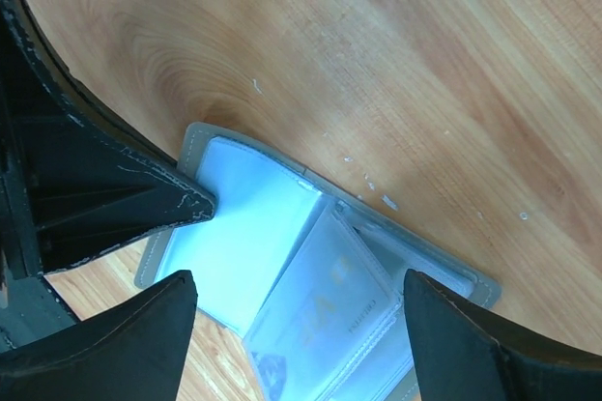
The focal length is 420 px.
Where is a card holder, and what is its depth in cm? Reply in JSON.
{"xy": [258, 246], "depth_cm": 20.4}
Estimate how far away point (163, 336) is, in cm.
11.3
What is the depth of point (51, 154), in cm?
14.2
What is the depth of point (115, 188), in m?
0.164
